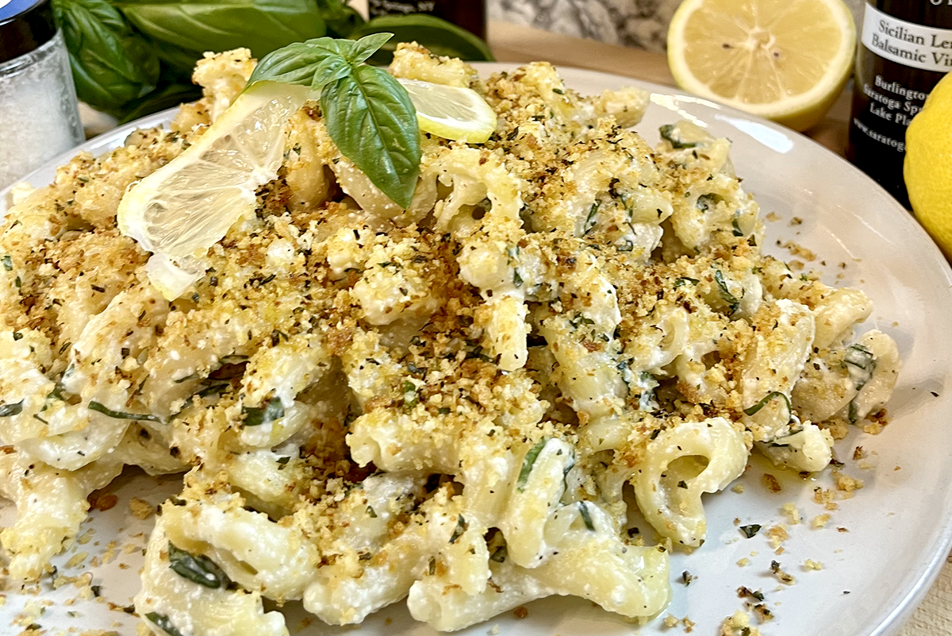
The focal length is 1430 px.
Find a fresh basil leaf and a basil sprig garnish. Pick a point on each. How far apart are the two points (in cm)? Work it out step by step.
Fresh basil leaf: at (424, 36), depth ≈ 53.3 cm
Basil sprig garnish: at (356, 108), depth ≈ 36.6 cm
Offset across the image ≈ 5.2 cm
Depth offset = 53.3 - 36.6 = 16.7 cm
Straight-line distance = √(offset across the image² + depth offset²) = √(5.2² + 16.7²) = 17.5 cm
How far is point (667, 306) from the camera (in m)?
0.368
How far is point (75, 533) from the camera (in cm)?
35.4
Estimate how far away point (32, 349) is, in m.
0.360
